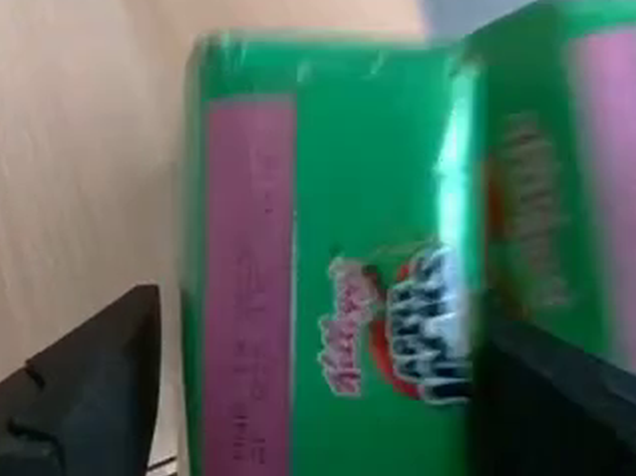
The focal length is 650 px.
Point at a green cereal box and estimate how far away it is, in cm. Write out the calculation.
Position in the image: (333, 182)
Endpoints: (182, 297), (471, 297)
Apparent span = 471 - 182 = 289 px
Physical span ≈ 3.7 cm
Distance = focal length × physical span / apparent span = 650 × 3.7 / 289 = 8.3 cm
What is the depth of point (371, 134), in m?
0.081
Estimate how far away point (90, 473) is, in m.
0.065
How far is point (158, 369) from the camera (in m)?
0.090
